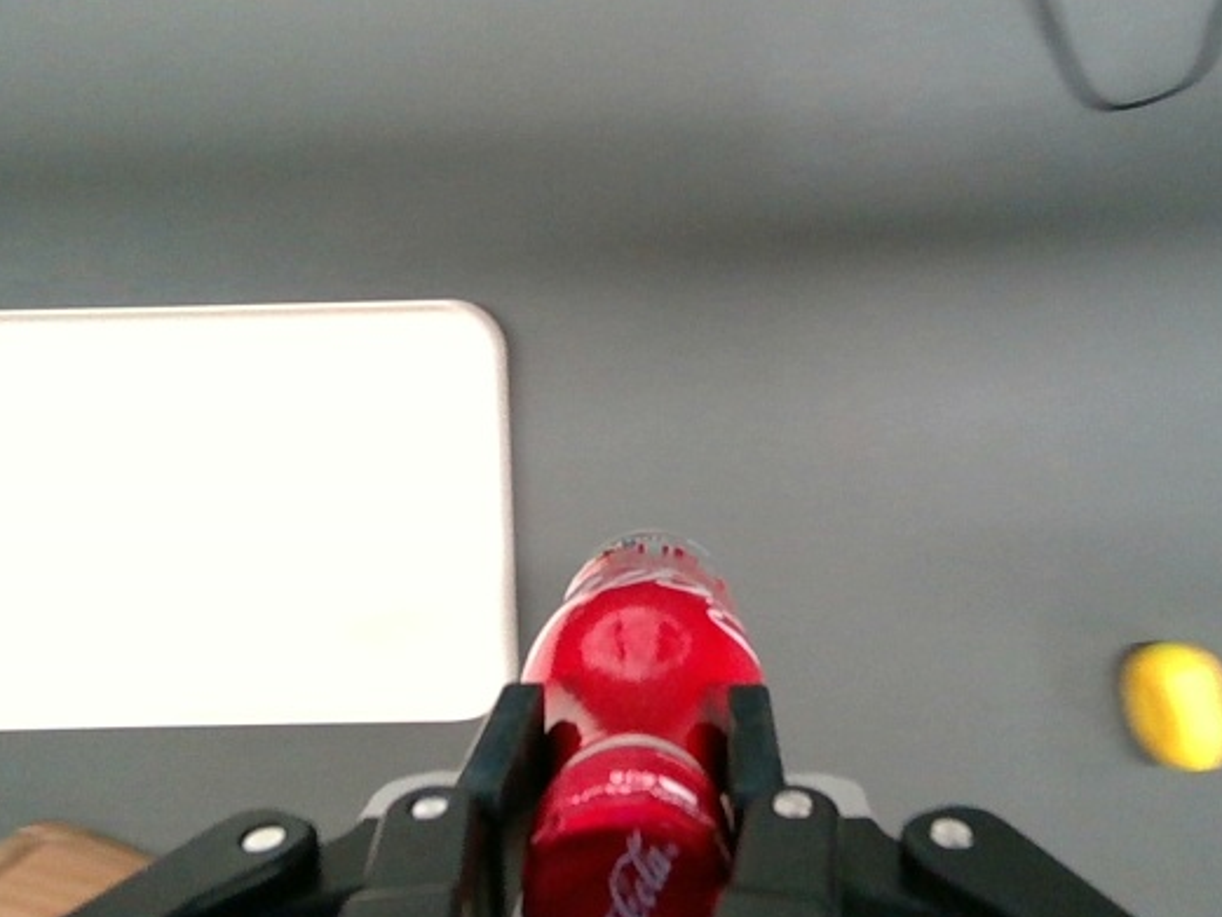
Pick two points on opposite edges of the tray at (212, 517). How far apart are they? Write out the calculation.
Actual size: about 26.6 cm
Opposite edges: (208, 309), (219, 726)
Apparent size = sqrt((219 - 208)^2 + (726 - 309)^2) = 417 px
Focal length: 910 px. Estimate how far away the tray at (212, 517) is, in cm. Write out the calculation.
Depth = focal length * actual size / apparent size = 910 * 26.6 / 417 = 58.0 cm
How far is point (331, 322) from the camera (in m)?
0.561
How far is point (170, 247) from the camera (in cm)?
55.8
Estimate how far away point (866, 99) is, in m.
0.564
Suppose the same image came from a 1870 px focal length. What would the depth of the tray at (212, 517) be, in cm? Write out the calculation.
Depth = focal length * actual size / apparent size = 1870 * 26.6 / 417 = 119.3 cm
